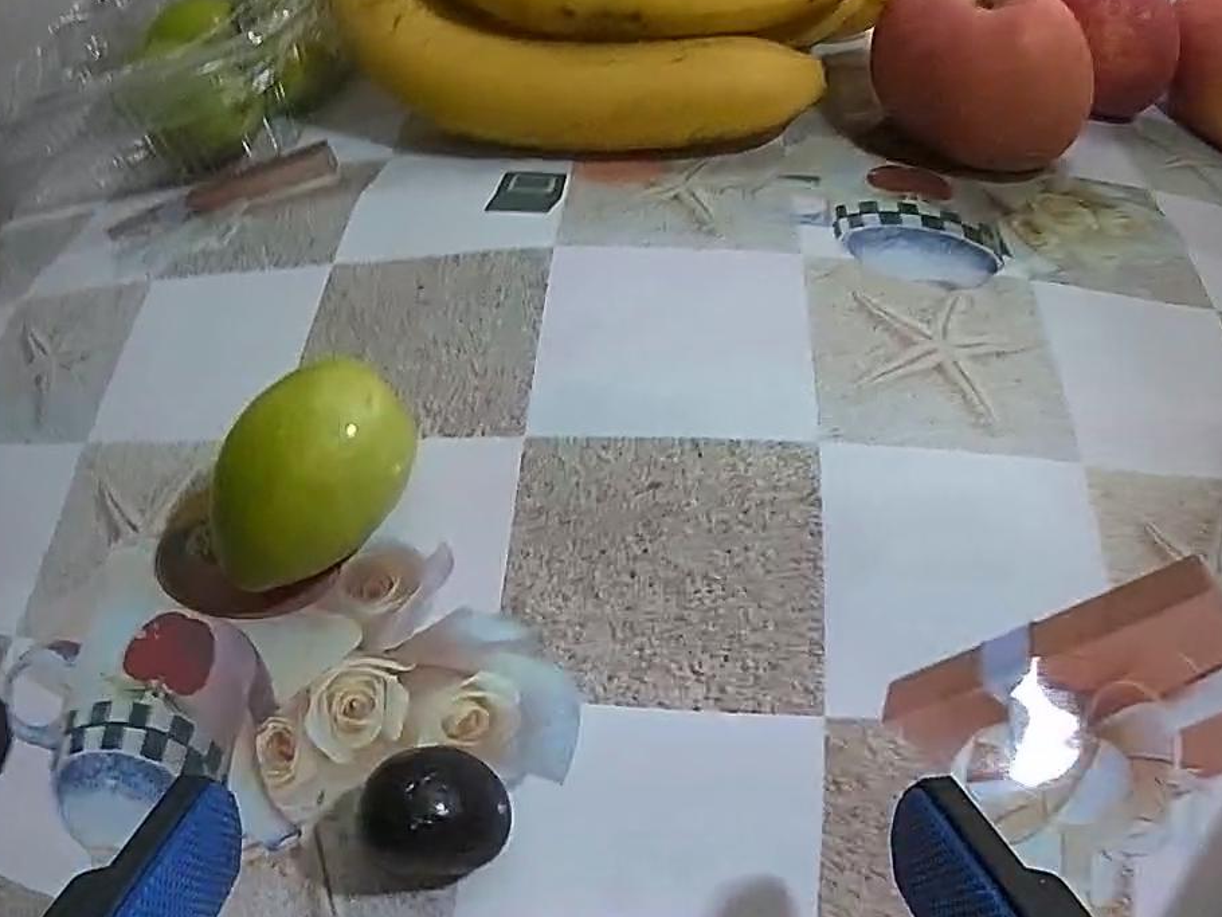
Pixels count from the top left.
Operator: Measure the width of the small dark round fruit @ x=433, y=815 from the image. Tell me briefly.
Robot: 2.6cm, roughly.
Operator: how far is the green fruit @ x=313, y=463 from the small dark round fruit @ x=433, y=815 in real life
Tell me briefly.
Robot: Straight line: 7.2cm.
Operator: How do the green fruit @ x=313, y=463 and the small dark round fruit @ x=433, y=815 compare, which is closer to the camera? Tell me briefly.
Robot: The small dark round fruit is the nearer one.
